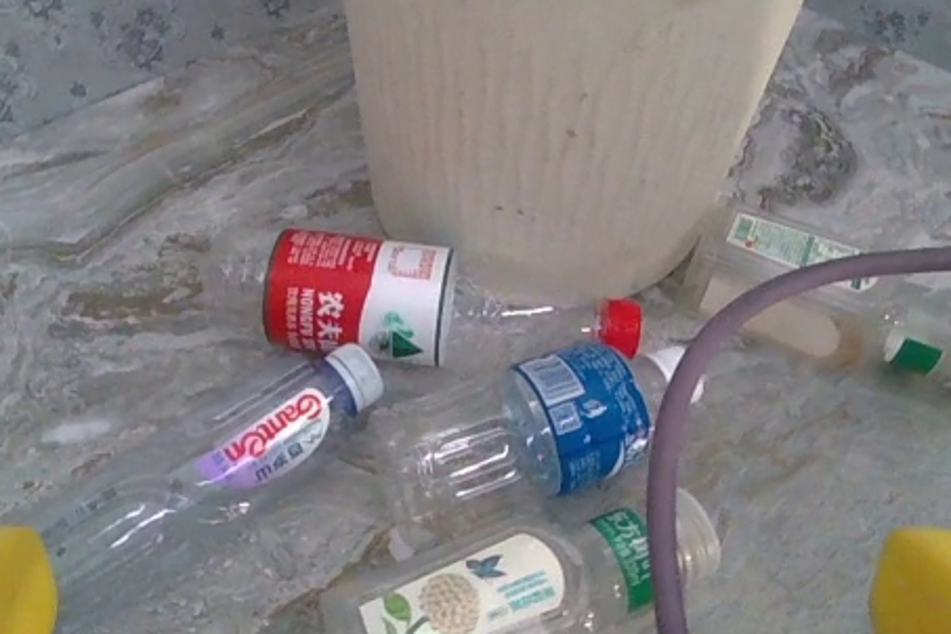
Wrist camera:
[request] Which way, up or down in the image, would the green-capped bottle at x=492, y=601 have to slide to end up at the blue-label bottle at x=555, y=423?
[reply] Up.
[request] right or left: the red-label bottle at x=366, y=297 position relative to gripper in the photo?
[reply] Left.
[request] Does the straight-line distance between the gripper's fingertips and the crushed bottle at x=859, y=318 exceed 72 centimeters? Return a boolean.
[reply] False
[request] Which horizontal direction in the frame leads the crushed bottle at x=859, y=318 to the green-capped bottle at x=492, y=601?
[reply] Left.
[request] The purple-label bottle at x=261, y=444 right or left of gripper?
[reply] Left.
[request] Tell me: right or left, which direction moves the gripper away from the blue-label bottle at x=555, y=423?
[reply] Left.
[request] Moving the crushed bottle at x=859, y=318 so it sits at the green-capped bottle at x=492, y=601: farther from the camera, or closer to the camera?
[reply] Closer.
